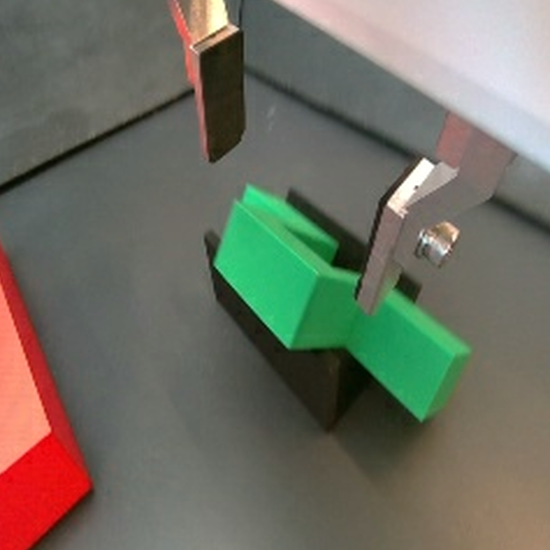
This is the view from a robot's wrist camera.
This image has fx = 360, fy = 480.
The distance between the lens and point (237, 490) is 7.9 inches.
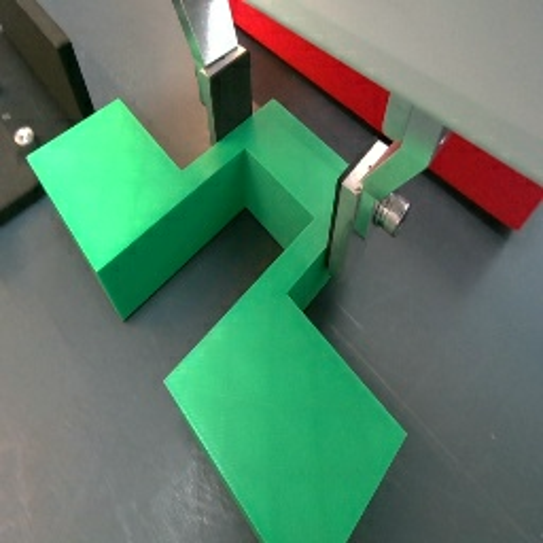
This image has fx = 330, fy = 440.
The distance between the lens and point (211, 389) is 4.2 inches.
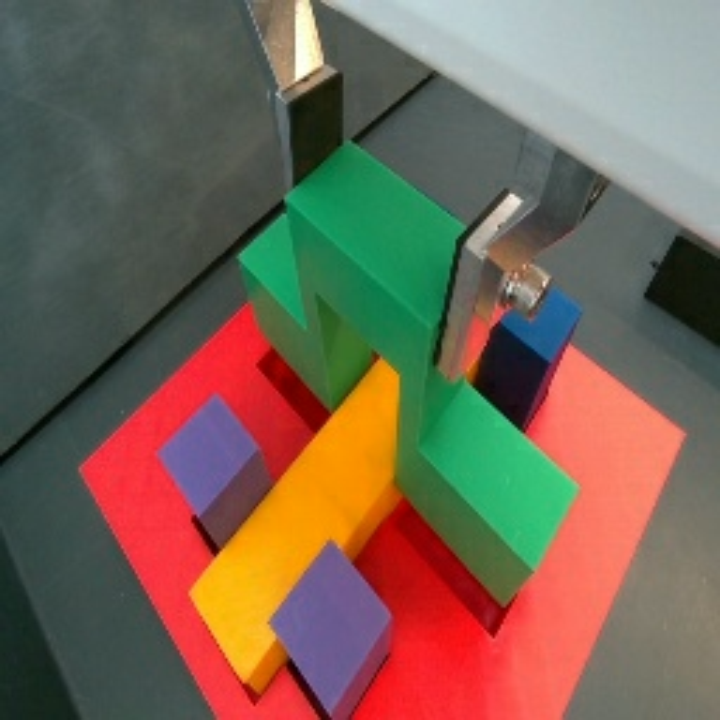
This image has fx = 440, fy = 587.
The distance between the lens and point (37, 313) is 11.9 inches.
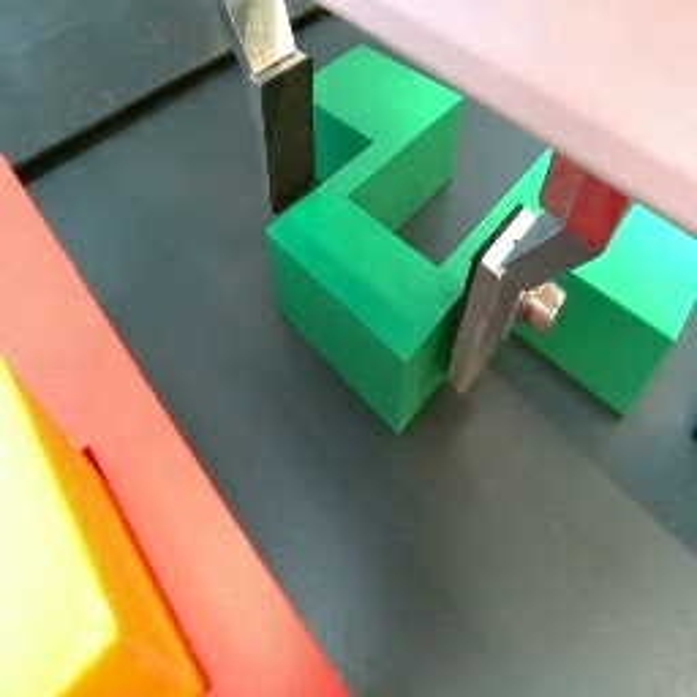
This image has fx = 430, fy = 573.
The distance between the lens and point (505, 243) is 4.6 inches.
